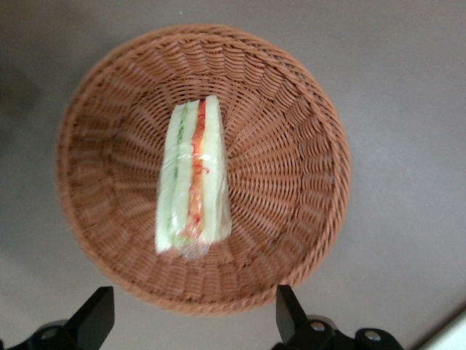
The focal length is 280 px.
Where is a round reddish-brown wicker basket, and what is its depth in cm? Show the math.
Pixel: (306, 123)
Edge pixels: (74, 95), (332, 243)
Apparent size = √((332 - 74)² + (243 - 95)²) = 297 px
True size ≈ 28.8 cm
Depth = focal length · true size / apparent size = 280 · 28.8 / 297 = 27.2 cm
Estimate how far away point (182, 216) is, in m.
0.21
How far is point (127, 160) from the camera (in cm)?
31.9
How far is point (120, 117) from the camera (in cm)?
30.5
